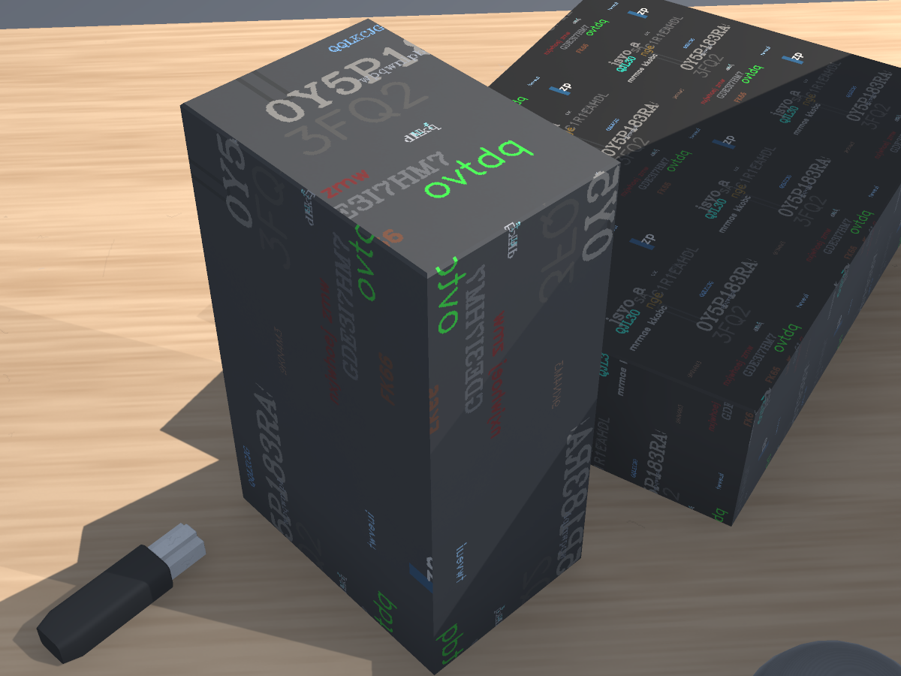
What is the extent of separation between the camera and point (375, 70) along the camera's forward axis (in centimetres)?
37.2

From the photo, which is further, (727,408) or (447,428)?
(727,408)

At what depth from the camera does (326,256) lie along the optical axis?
340mm

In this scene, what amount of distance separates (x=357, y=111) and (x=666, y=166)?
0.192 meters

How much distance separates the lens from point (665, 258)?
1.565 ft

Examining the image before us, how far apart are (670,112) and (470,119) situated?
20.9 cm

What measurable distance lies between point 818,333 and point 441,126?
18.2 centimetres

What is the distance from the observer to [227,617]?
0.434 metres

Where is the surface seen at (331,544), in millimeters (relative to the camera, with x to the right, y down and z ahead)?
(-37, 65, 430)

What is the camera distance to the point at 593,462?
1.570 ft

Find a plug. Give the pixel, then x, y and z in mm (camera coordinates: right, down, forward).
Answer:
(119, 594), at (-103, 80, 426)

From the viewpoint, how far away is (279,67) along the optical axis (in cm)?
37.4

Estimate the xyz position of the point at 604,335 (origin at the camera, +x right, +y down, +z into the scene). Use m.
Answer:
(0.051, -0.001, 0.448)

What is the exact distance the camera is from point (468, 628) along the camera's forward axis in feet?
1.368

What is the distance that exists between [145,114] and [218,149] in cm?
30.4

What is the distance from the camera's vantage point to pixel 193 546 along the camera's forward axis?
0.443 metres

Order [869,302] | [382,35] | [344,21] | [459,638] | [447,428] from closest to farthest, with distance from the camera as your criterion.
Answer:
[447,428]
[382,35]
[459,638]
[869,302]
[344,21]

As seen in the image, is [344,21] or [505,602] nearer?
[505,602]
